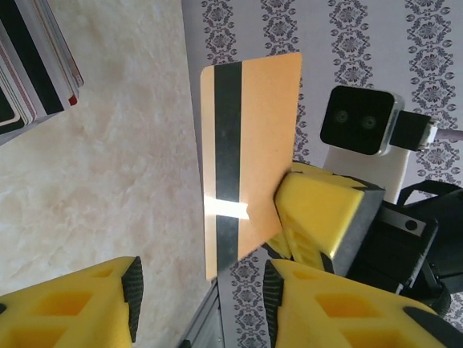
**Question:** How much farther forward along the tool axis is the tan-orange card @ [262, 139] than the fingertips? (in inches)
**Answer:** About 1.9 in.

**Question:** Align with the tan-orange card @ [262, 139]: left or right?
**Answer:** Right.

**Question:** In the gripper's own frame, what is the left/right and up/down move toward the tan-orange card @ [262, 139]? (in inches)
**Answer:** 0.9 in right; 0.9 in up.

